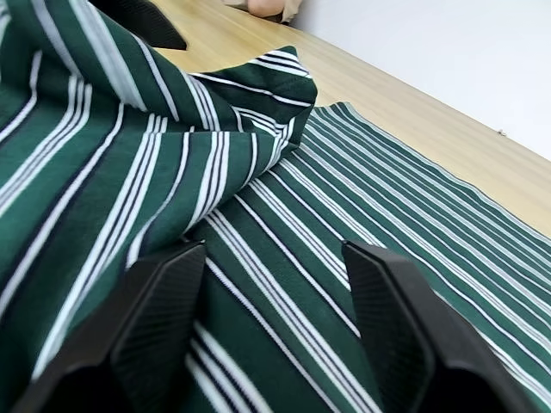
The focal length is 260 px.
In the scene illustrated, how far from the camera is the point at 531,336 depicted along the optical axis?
14.1cm

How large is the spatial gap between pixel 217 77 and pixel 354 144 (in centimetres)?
14.7

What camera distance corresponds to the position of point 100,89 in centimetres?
13.1

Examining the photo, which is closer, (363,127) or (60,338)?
(60,338)

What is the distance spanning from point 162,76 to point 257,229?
0.10 m

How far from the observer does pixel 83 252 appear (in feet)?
0.32

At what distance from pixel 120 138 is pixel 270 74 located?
0.356ft

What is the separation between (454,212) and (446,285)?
9.5cm

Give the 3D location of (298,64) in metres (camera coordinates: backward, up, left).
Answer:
(-0.181, 0.109, -0.016)

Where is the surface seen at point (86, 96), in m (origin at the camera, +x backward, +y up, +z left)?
(-0.130, 0.063, 0.095)

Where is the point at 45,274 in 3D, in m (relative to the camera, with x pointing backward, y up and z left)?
(-0.088, -0.017, 0.078)

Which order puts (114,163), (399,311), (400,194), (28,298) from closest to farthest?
1. (399,311)
2. (28,298)
3. (114,163)
4. (400,194)

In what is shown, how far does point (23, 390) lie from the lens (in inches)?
2.80

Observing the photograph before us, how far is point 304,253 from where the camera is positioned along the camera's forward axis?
0.13 meters

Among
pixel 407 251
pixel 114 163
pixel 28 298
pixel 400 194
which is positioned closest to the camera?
pixel 28 298

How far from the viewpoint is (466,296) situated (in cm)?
15.0

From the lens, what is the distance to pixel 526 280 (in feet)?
0.59

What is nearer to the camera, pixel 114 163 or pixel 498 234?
pixel 114 163

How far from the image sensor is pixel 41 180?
10.5 cm

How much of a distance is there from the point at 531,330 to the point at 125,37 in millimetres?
264

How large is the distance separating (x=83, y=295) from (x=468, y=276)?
0.20 m

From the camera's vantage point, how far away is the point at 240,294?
10.5 cm

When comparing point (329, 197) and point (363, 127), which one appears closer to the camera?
point (329, 197)
